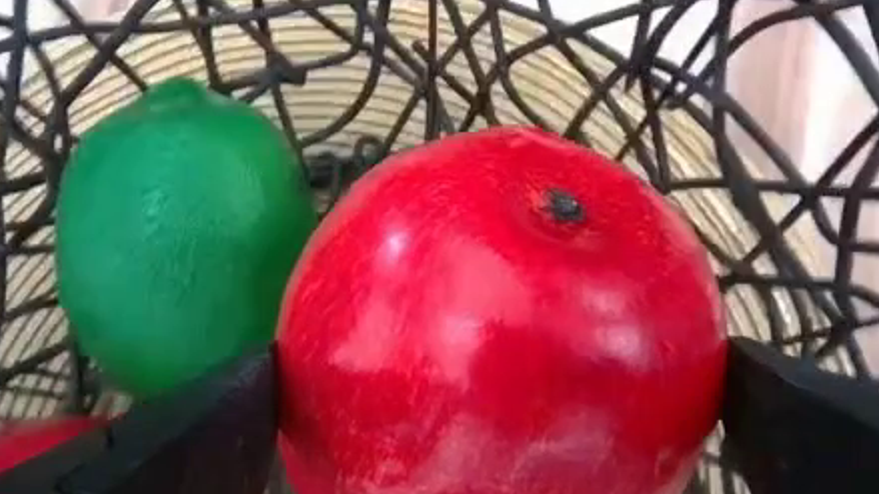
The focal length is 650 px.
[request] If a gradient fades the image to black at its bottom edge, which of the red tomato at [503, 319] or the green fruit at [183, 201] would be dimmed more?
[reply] The red tomato
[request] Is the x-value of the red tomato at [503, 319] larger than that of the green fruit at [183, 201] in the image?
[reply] Yes
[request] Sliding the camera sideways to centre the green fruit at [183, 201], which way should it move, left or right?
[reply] Left
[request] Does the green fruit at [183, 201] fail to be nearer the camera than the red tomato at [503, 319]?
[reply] Yes
